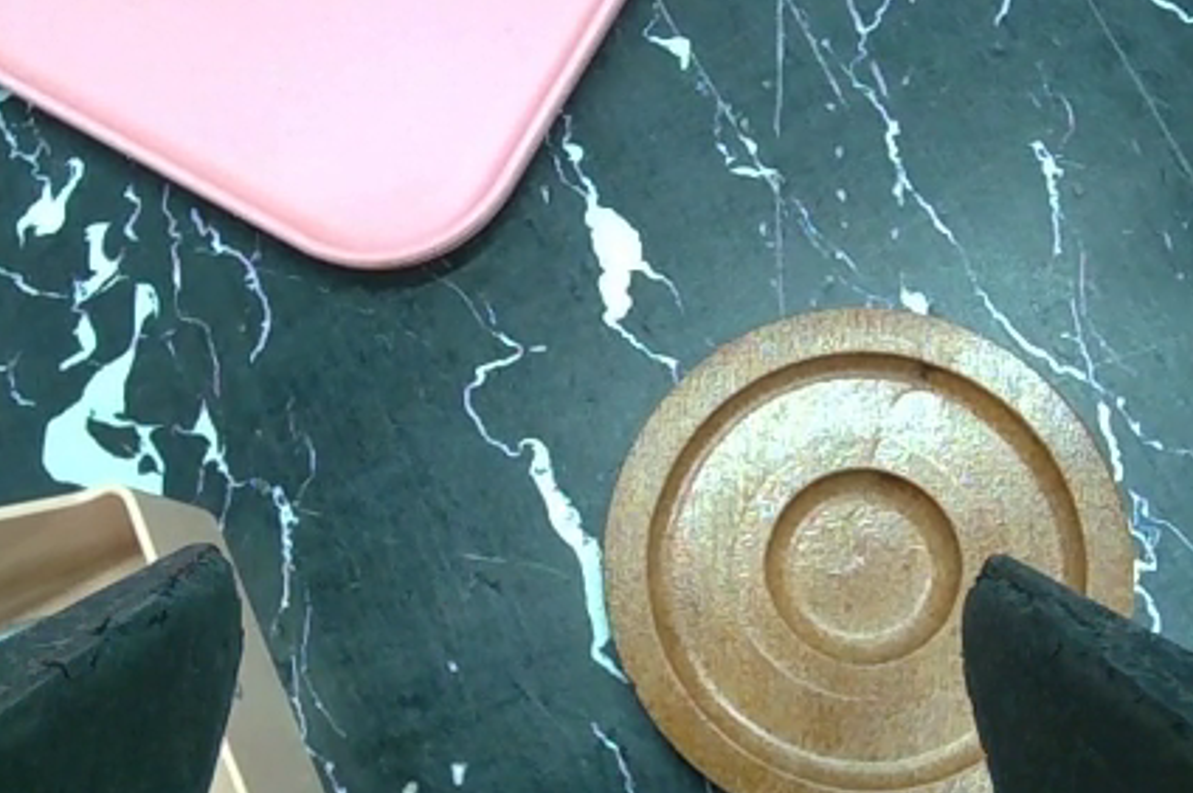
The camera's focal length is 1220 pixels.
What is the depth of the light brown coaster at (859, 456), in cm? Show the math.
Actual span ≈ 10.8 cm
Opposite edges: (706, 772), (1003, 352)
Apparent span = √((1003 - 706)² + (772 - 352)²) = 514 px
Depth = focal length × actual span / apparent span = 1220 × 10.8 / 514 = 25.6 cm
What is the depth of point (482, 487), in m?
0.271
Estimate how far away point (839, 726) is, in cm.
25.0
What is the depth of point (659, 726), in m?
0.253
